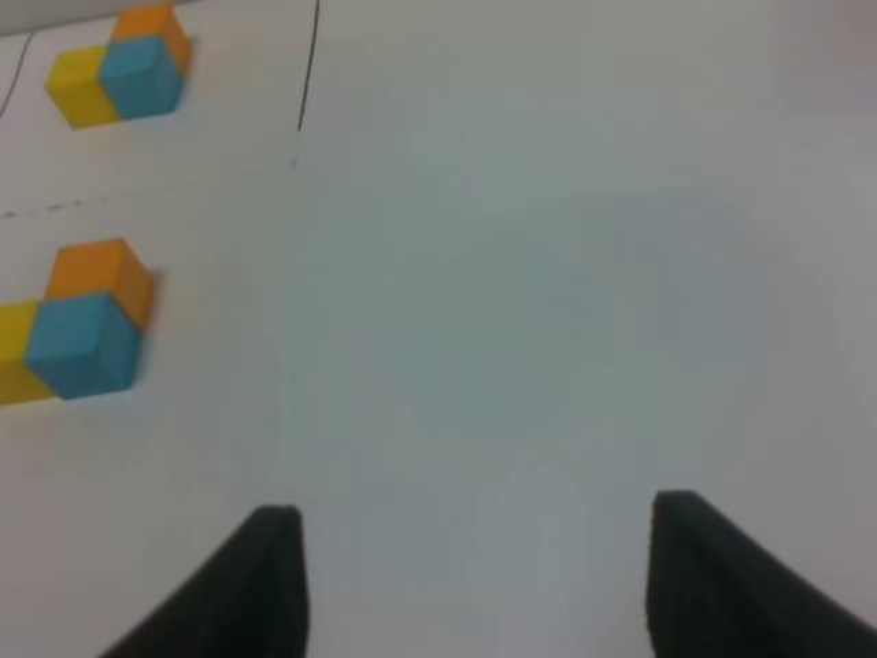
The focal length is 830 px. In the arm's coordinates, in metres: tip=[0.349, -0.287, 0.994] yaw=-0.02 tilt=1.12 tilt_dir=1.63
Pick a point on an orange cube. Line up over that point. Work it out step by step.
Orange cube: pixel (104, 266)
Spot straight below the gripper: below the image
Error right in the image ≈ -0.210 m
Error up in the image ≈ 0.276 m
Image right, in the arm's axes = (cos(yaw), sin(yaw)) = (cos(-0.02), sin(-0.02)) = (1.000, -0.020)
Image up, in the arm's axes = (-sin(yaw), cos(yaw)) = (0.020, 1.000)
Move = error right × image right + error up × image up = -0.210 × (1.000, -0.020) + 0.276 × (0.020, 1.000) = (-0.204, 0.280) m
Target = tip + move = (0.349, -0.287) + (-0.204, 0.280) = (0.145, -0.007) m
Distance to move = √((-0.204)² + 0.280²) = 0.346 m
Lined up before moving (within 0.02 m)? 0.346 ≥ 0.02, so no
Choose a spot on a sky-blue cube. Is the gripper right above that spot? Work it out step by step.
Sky-blue cube: pixel (84, 346)
Spot straight below the gripper: below the image
Error right in the image ≈ -0.206 m
Error up in the image ≈ 0.221 m
Image right, in the arm's axes = (cos(yaw), sin(yaw)) = (cos(-0.02), sin(-0.02)) = (1.000, -0.020)
Image up, in the arm's axes = (-sin(yaw), cos(yaw)) = (0.020, 1.000)
Move = error right × image right + error up × image up = -0.206 × (1.000, -0.020) + 0.221 × (0.020, 1.000) = (-0.202, 0.225) m
Target = tip + move = (0.349, -0.287) + (-0.202, 0.225) = (0.147, -0.062) m
Distance to move = √((-0.202)² + 0.225²) = 0.302 m
Lined up (within 0.02 m)? 0.302 ≥ 0.02, so no
